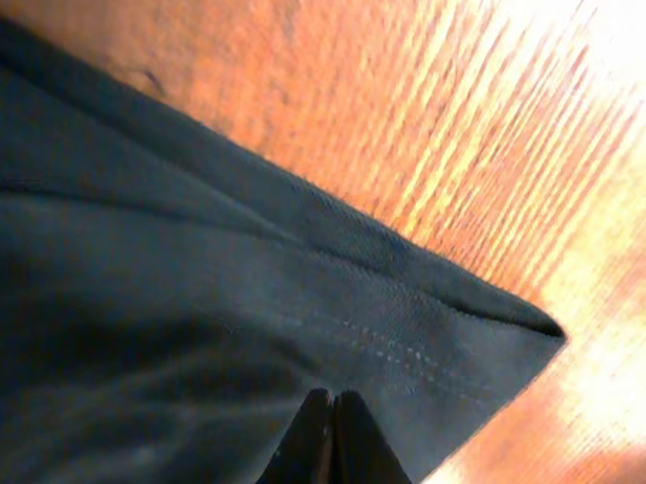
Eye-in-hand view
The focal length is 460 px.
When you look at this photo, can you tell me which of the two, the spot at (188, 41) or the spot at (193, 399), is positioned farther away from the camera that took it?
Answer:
The spot at (193, 399)
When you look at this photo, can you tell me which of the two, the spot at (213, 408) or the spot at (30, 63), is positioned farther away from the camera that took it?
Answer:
The spot at (213, 408)
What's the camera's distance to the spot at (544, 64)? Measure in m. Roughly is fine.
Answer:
0.08 m
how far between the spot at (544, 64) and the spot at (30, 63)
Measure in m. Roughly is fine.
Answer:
0.09 m
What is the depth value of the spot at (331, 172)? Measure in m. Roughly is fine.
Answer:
0.09 m
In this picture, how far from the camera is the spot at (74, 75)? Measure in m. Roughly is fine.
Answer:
0.08 m
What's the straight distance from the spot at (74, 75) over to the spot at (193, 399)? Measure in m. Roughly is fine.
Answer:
0.08 m
